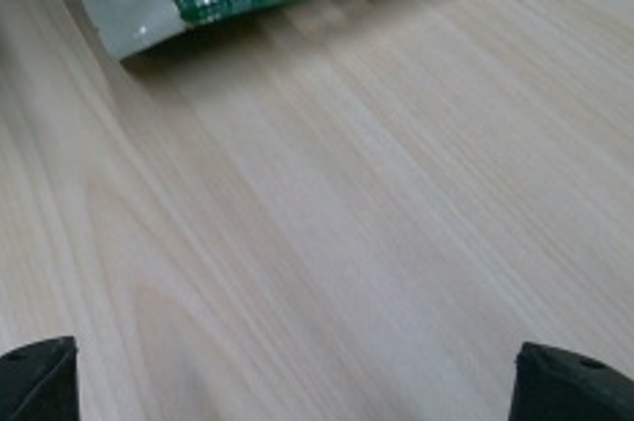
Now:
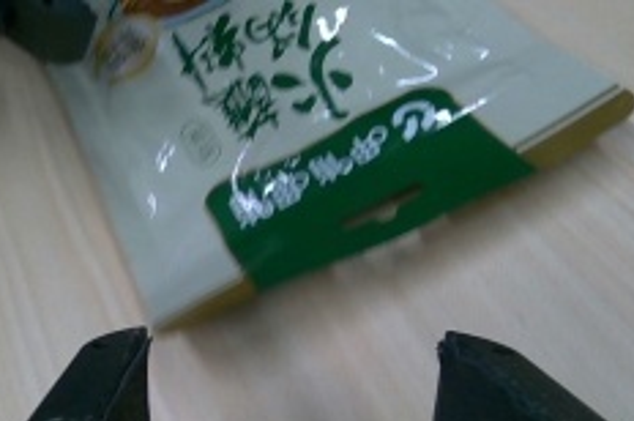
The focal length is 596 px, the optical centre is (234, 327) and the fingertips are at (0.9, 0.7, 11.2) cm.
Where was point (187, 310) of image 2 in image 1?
[144, 49]
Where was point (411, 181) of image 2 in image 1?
out of view
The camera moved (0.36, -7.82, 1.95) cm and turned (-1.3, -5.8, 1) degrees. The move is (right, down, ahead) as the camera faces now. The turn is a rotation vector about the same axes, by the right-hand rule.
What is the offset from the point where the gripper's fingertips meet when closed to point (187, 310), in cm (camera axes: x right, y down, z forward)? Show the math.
Match in image 1: (144, 49)
Lens distortion: small
With the camera's turn undone = (144, 49) rotated by (1.3, 5.8, -1) degrees = (199, 36)
Disparity in y = 36 - 310 = -274 px
Pixels from centre = 36 - 327 = -291 px
Depth = (focal length * move down - pixels from centre * move ahead) / disparity = (596 * (-7.82) - (-291) * 1.95) / (-274) = (-4660.72 - (-567.45)) / (-274) = -4093.27 / (-274) = 14.9 cm
Right of the camera = (x - centre x) * depth / focal length = (187 - 234) * 14.9 / 596 = -1.2 cm
Down from the camera = (y - centre y) * depth / focal length = (310 - 327) * 14.9 / 596 = -0.4 cm
From the fingertips = (right, down, depth) - fingertips = (-1.2, -0.4, 14.9) - (0.9, 0.7, 11.2) = (-2.1, -1.1, 3.7) cm
Between the fingers? no
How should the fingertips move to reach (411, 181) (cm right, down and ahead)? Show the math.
Match in image 1: out of view, so can't triangulate
Depth: about 15.2 cm
Right of the camera = (x - centre x) * depth / focal length = (411 - 234) * 15.2 / 596 = 4.5 cm
Down from the camera = (y - centre y) * depth / focal length = (181 - 327) * 15.2 / 596 = -3.7 cm
From the fingertips = (right, down, depth) - fingertips = (4.5, -3.7, 15.2) - (0.9, 0.7, 11.2) = (3.6, -4.4, 4.0) cm
Between the fingers? no
